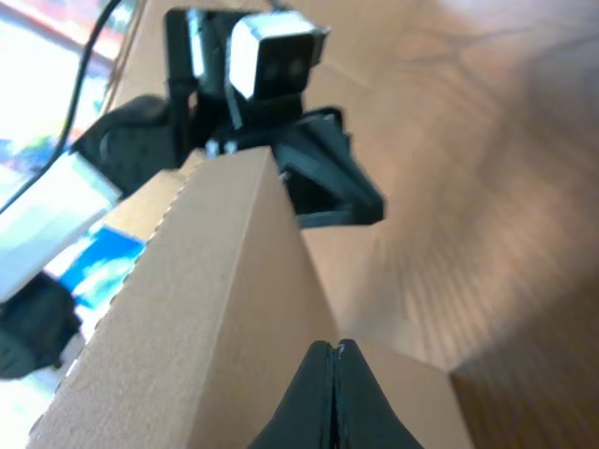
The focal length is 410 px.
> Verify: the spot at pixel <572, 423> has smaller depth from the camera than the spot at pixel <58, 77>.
yes
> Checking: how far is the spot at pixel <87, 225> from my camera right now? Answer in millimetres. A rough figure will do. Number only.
351
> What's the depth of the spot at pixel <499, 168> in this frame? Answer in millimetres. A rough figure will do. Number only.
341
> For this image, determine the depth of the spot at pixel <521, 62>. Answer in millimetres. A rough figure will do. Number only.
376
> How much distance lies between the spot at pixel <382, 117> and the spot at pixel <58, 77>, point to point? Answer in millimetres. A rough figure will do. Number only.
861
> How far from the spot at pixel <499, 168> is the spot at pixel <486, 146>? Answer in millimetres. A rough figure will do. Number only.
42
